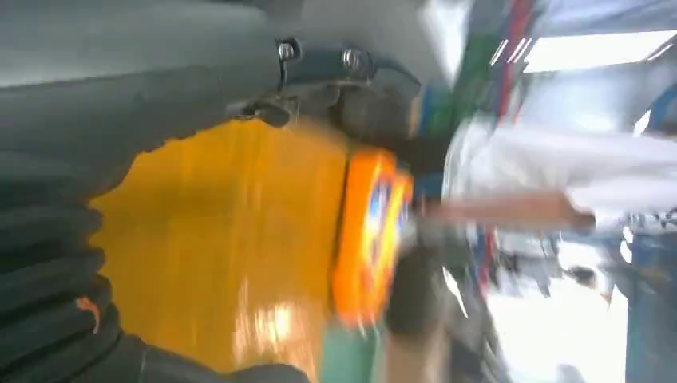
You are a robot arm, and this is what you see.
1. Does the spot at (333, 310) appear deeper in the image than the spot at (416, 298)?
Nope
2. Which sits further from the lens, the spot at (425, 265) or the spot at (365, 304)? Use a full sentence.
Comparing how far the spot at (365, 304) and the spot at (425, 265) are from the camera, the farther is the spot at (425, 265).
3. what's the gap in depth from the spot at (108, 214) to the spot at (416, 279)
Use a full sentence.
The spot at (416, 279) is farther from the camera than the spot at (108, 214) by 24.4 inches.
